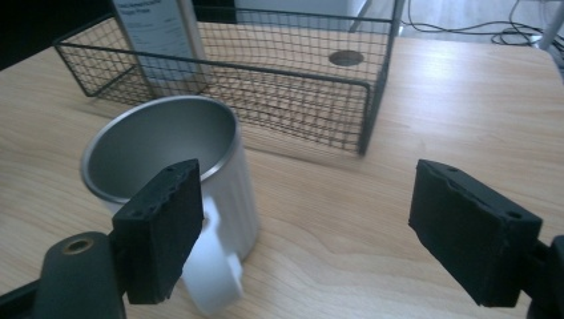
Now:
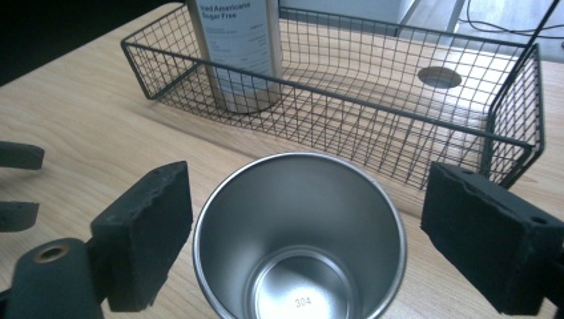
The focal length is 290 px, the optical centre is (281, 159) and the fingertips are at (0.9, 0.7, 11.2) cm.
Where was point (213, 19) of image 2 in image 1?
[130, 14]
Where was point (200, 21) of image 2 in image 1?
[120, 19]
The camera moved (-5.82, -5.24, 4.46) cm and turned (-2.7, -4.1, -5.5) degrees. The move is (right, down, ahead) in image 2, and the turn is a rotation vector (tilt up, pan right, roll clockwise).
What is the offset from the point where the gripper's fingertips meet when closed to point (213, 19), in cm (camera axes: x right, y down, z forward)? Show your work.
In image 1: (130, 14)
Lens distortion: small
Corrected for the turn = (130, 14) rotated by (2.7, 4.1, 5.5) degrees = (167, -11)
Shift in x = 167 - 213 = -46 px
Pixels from centre = 167 - 281 = -114 px
Depth = (focal length × move right - pixels from centre × move ahead) / shift = (290 × (-5.82) - (-114) × 4.46) / (-46) = (-1687.8 - (-508.44)) / (-46) = -1179.36 / (-46) = 25.6 cm
Right of the camera = (x - centre x) × depth / focal length = (213 - 281) × 25.6 / 290 = -6.0 cm
Down from the camera = (y - centre y) × depth / focal length = (19 - 159) × 25.6 / 290 = -12.4 cm
Offset = (right, down, depth) - fingertips = (-6.0, -12.4, 25.6) - (0.9, 0.7, 11.2) = (-6.9, -13.1, 14.4) cm
Is that point where the fingertips would close? no
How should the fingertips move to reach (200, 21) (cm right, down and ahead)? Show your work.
In image 1: (120, 19)
Lens distortion: small
Corrected for the turn = (120, 19) rotated by (2.7, 4.1, 5.5) degrees = (157, -7)
Shift in x = 157 - 200 = -43 px
Pixels from centre = 157 - 281 = -124 px
Depth = (focal length × move right - pixels from centre × move ahead) / shift = (290 × (-5.82) - (-124) × 4.46) / (-43) = (-1687.8 - (-553.04)) / (-43) = -1134.76 / (-43) = 26.4 cm
Right of the camera = (x - centre x) × depth / focal length = (200 - 281) × 26.4 / 290 = -7.4 cm
Down from the camera = (y - centre y) × depth / focal length = (21 - 159) × 26.4 / 290 = -12.6 cm
Offset = (right, down, depth) - fingertips = (-7.4, -12.6, 26.4) - (0.9, 0.7, 11.2) = (-8.3, -13.3, 15.2) cm
Is that point where the fingertips would close? no
